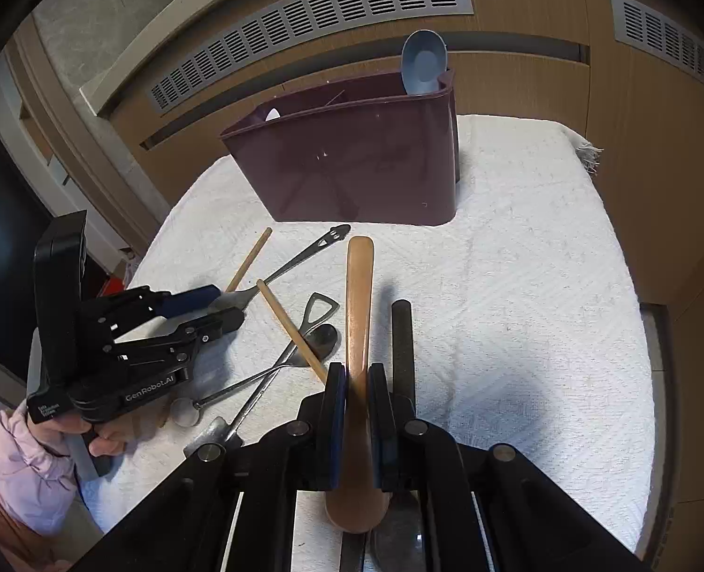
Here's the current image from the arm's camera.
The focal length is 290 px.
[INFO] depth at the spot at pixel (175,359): 6 in
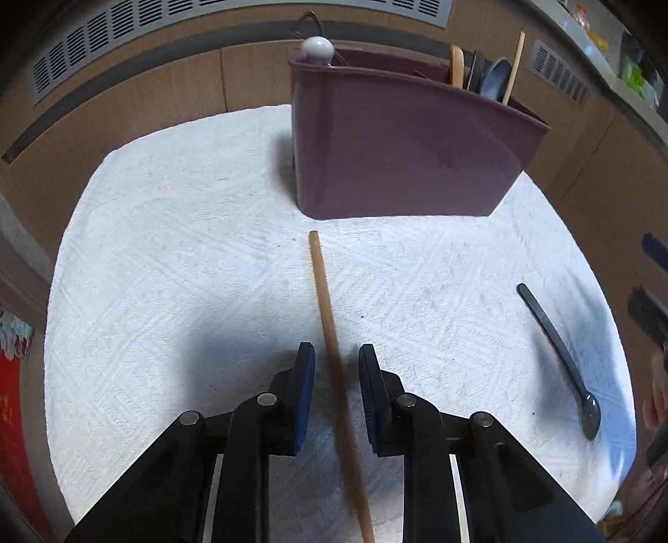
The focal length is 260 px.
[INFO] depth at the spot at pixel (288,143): 9 in
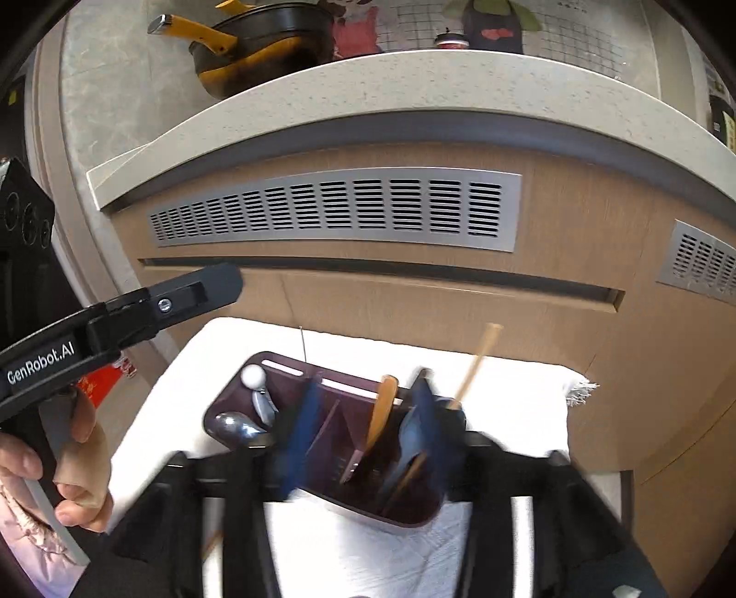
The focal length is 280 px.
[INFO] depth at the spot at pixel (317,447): 7 in
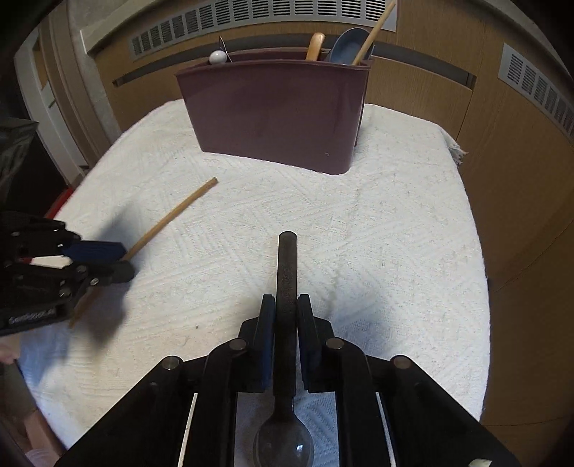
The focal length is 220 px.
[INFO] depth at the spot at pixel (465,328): 4 in
